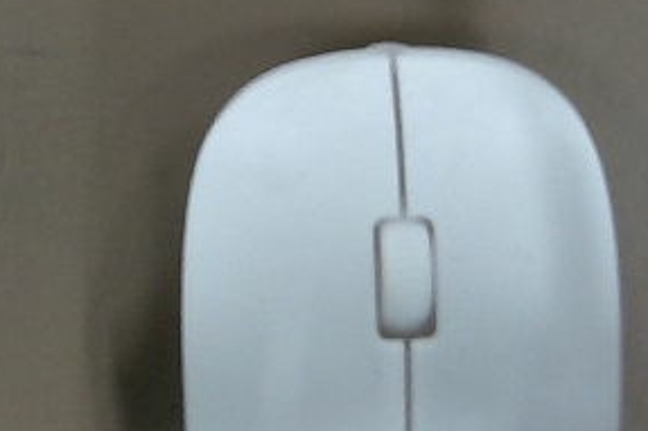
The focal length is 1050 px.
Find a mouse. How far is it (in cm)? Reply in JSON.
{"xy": [398, 362], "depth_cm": 13.5}
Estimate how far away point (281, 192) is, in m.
0.135
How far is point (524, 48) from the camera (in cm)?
14.8
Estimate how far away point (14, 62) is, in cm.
14.6
